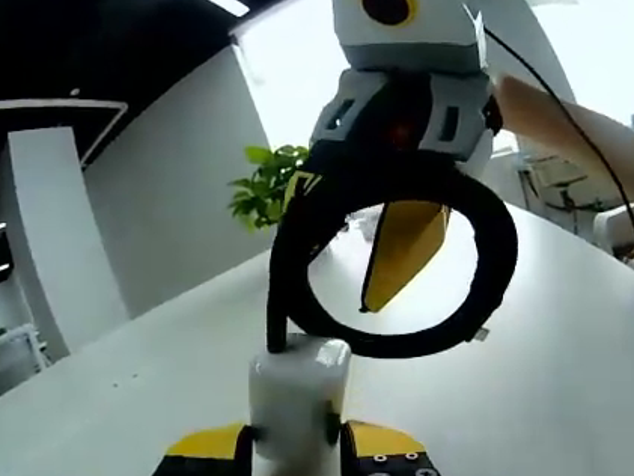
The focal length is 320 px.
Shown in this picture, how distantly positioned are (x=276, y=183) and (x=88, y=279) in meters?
2.404

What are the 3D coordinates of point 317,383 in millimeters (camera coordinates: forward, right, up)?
(105, 1, -51)

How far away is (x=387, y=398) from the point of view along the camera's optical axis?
0.606ft

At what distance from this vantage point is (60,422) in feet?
0.819

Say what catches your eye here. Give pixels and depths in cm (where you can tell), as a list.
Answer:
- green plant [270,186]: 87.2 cm
- white power strip [297,389]: 10.4 cm
- black cable coil [493,253]

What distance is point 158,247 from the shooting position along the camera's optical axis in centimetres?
296.8

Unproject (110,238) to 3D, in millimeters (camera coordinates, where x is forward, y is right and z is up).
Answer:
(3210, -2423, 55)

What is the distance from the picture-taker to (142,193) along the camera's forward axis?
9.561 ft

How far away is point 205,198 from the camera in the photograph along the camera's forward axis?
2.673 meters

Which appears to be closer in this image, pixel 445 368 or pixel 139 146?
pixel 445 368

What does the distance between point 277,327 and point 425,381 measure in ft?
0.424

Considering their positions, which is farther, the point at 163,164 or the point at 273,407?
the point at 163,164

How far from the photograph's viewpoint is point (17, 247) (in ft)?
6.277

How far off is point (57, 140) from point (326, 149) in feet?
10.809

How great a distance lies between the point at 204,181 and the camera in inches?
104.14

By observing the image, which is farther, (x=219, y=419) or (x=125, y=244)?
(x=125, y=244)

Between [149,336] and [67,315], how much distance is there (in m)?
2.260

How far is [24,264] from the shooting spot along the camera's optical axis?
6.234ft
